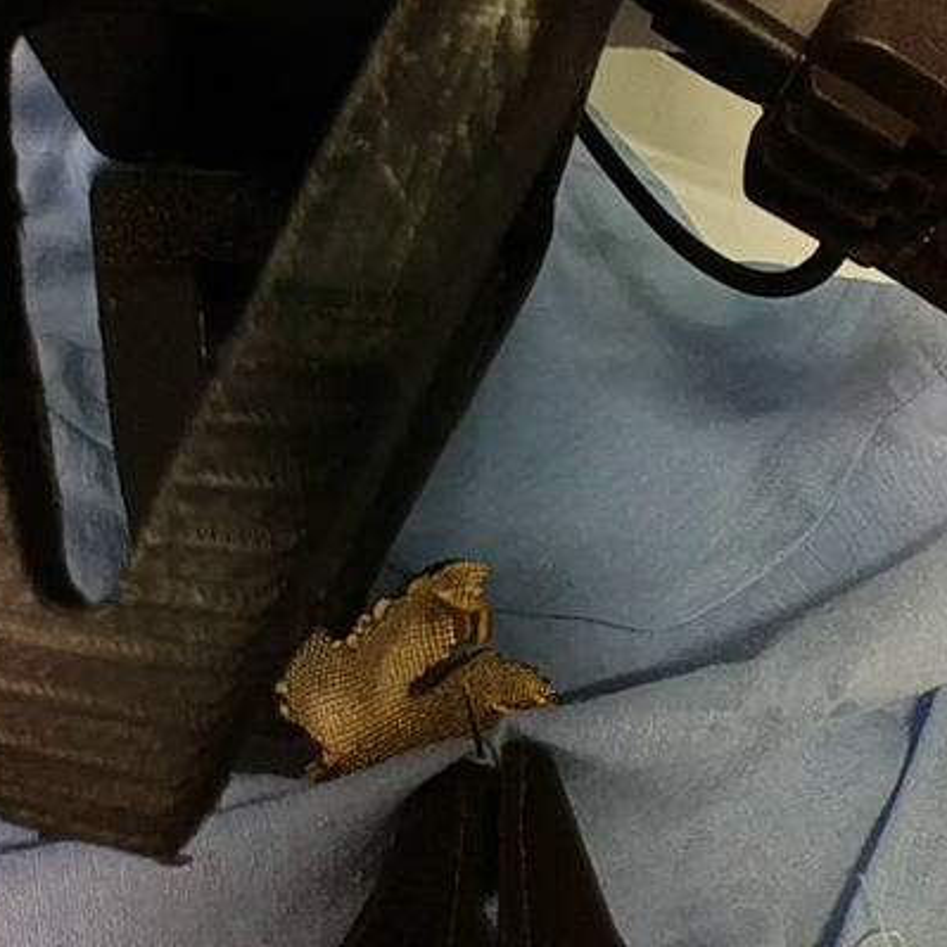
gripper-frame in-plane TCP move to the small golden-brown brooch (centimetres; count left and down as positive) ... (0.9, -0.9)
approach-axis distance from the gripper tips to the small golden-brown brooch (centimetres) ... 1.4
